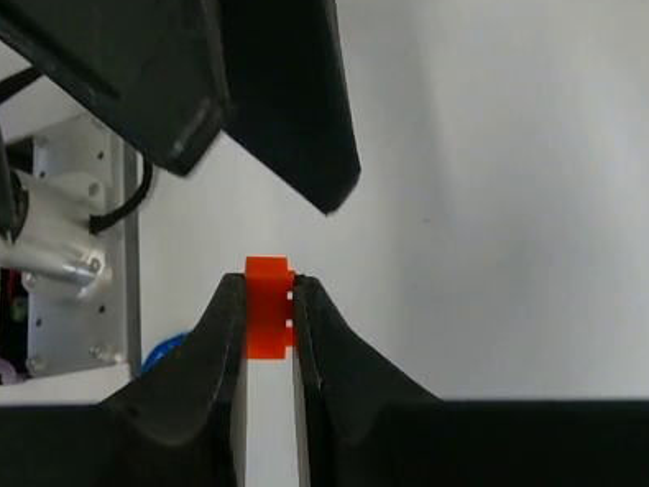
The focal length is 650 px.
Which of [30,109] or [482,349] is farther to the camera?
[30,109]

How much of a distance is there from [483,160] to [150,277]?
0.24m

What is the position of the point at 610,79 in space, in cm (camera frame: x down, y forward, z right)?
(-9.2, 36.7, 16.1)

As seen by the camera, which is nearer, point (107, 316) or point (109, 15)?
point (109, 15)

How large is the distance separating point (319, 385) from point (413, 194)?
12.61 inches

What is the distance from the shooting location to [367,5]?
43.8 cm

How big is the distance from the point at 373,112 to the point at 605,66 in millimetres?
138

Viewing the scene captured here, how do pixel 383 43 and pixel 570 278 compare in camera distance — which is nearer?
pixel 570 278

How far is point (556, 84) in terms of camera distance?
1.240 feet

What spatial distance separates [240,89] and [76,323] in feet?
1.14

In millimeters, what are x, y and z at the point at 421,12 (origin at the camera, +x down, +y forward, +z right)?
(-152, 421, 64)

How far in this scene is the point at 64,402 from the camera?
457mm

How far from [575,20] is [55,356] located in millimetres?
410

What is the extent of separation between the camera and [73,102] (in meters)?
0.52

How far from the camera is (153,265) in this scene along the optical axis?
0.46m

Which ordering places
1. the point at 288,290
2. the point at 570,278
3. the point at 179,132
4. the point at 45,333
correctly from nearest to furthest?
the point at 179,132, the point at 288,290, the point at 570,278, the point at 45,333

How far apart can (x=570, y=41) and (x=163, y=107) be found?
0.35 m

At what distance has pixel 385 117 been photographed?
415 millimetres

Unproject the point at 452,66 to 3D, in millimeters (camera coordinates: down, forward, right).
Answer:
(-111, 405, 80)

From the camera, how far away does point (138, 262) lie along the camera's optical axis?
0.47m

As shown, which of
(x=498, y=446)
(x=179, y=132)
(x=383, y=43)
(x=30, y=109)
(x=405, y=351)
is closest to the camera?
(x=498, y=446)

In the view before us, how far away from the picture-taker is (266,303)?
0.14 m

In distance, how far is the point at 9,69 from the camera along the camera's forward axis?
55.9cm
